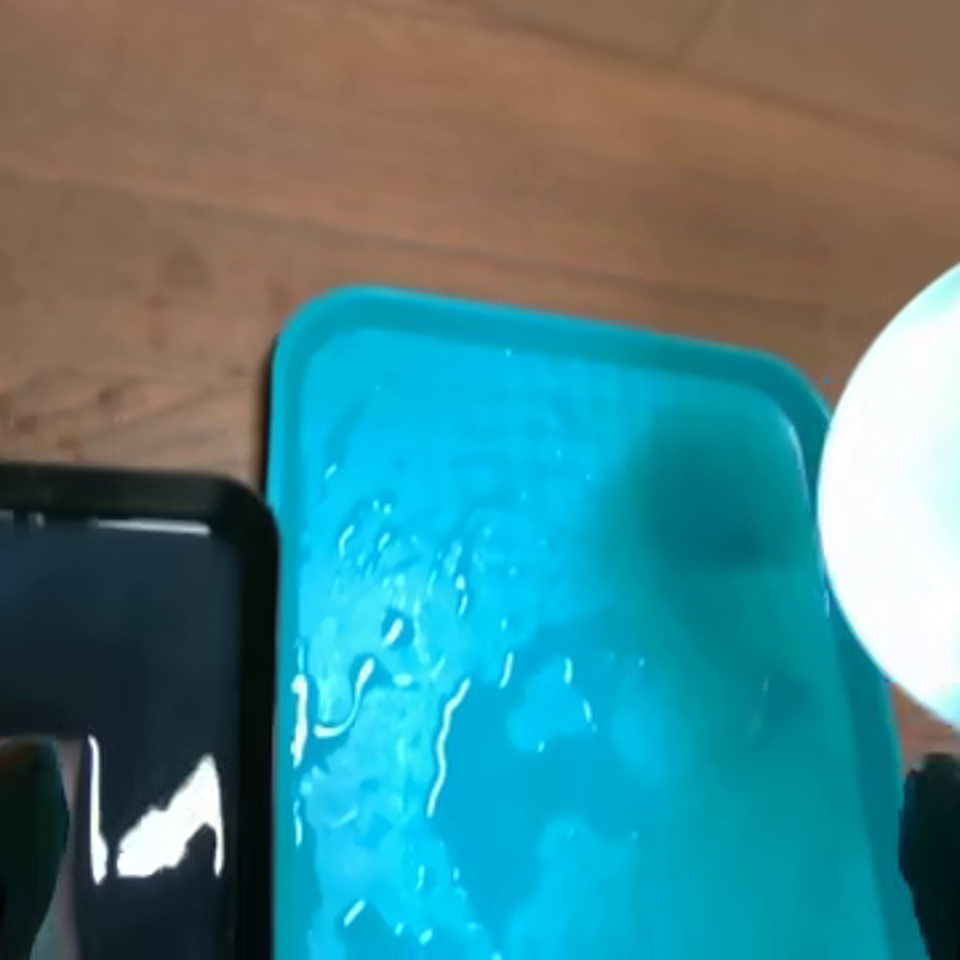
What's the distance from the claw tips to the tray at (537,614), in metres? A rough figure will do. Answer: The distance separating the tray at (537,614) from the fingertips is 0.28 metres.
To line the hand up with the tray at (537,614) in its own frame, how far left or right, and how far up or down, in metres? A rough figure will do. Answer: The sideways and vertical offset from the gripper's axis to the tray at (537,614) is 0.02 metres to the right and 0.15 metres down.
